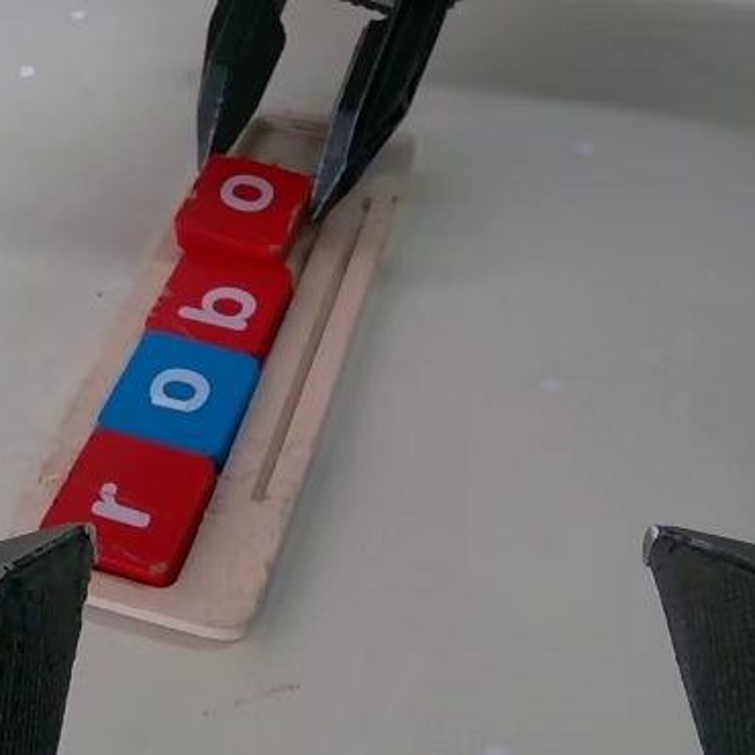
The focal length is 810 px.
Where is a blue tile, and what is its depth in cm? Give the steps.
Pixel: (180, 396)
Endpoints: (123, 374), (243, 415)
Span in the image = sqrt((243 - 123)**2 + (415 - 374)**2) = 127 px
Actual span ~ 3.0 cm
Depth = focal length * actual span / span in the image = 810 * 3.0 / 127 = 19.1 cm
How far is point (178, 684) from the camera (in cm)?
16.1
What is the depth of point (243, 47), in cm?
22.1
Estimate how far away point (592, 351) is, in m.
0.20
